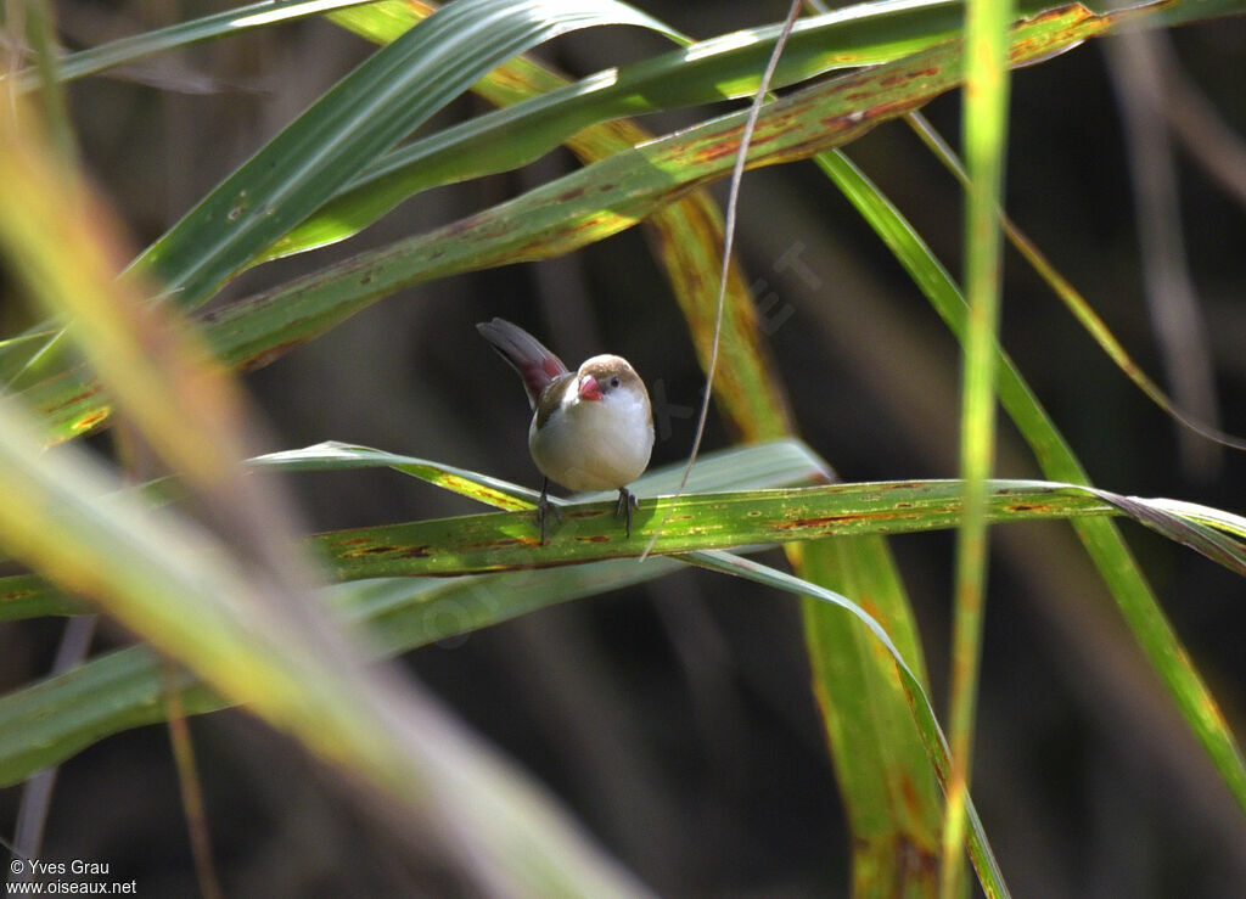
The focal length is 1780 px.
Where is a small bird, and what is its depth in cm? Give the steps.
Position in the image: (578, 419)
Edges: (504, 319), (638, 506)
Size in the image = √((638 - 504)² + (506 - 319)²) = 230 px
True size ≈ 7.1 cm
Depth = focal length · true size / size in the image = 1780 · 7.1 / 230 = 54.9 cm
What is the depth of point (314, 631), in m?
0.248
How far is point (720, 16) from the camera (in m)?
0.700
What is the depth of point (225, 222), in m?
0.375
